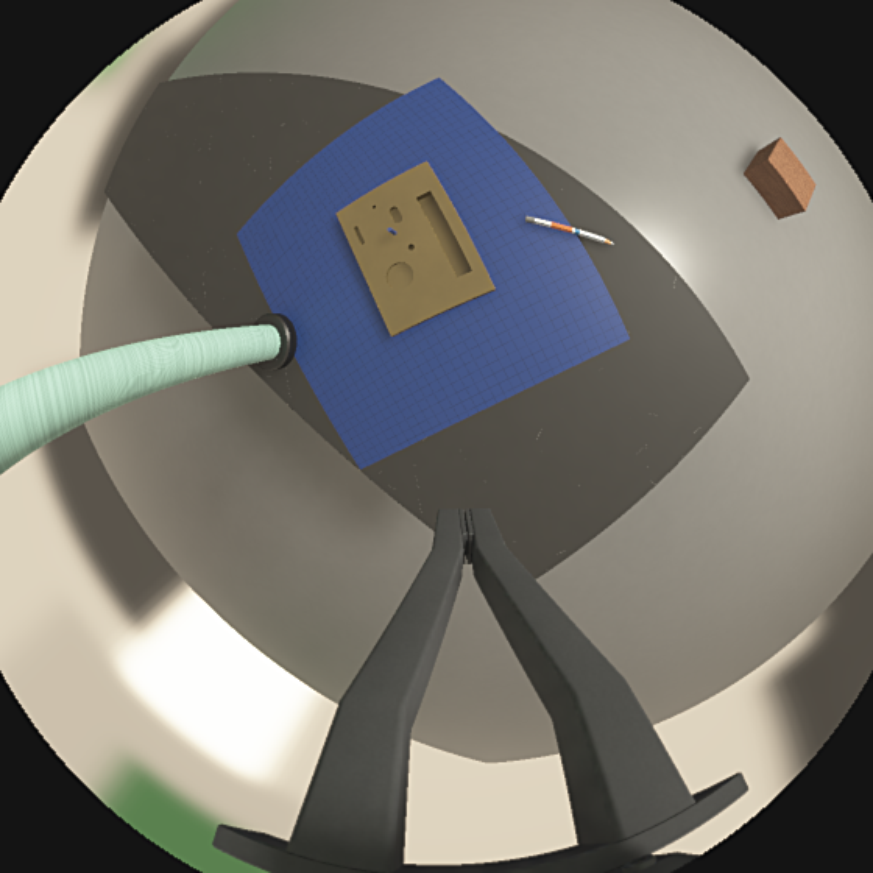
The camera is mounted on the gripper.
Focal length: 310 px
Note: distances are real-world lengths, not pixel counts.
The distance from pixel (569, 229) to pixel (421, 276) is 188 mm.
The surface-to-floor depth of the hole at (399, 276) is 4 mm.
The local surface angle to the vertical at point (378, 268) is 89 deg.
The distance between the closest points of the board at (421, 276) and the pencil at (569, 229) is 70 mm.
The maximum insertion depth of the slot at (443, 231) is 10 mm.
